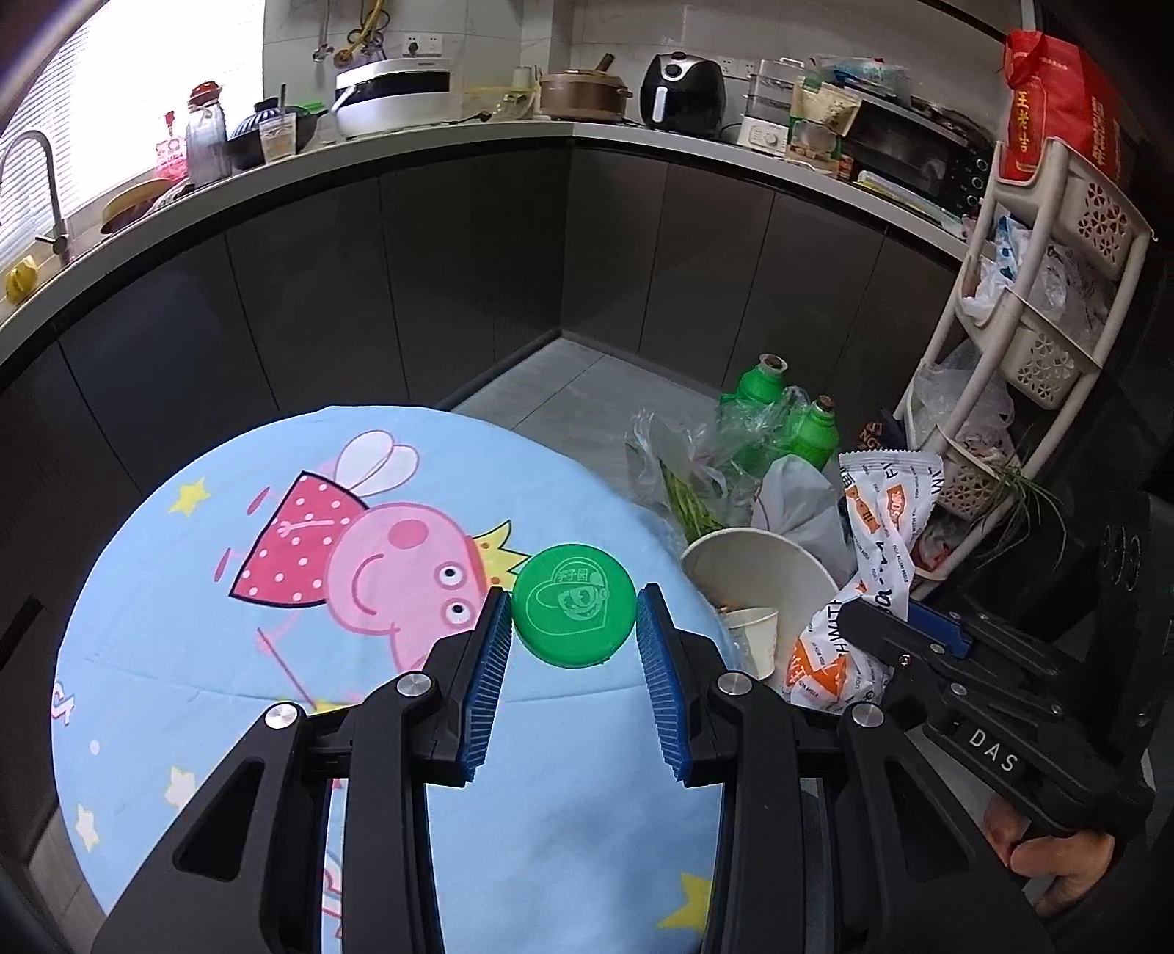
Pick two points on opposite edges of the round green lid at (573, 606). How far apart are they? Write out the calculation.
Real size ≈ 3.7 cm
Edges: (573, 543), (573, 668)
Size in the image = 668 - 543 = 125 px
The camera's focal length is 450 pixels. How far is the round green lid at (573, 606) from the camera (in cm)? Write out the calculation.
Distance from the camera = focal length · real size / size in the image = 450 · 3.7 / 125 = 13.3 cm
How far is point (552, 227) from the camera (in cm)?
122.4
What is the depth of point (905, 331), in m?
0.89
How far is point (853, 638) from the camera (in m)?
0.15
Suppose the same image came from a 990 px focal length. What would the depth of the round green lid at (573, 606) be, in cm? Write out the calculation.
Distance from the camera = focal length · real size / size in the image = 990 · 3.7 / 125 = 29.3 cm
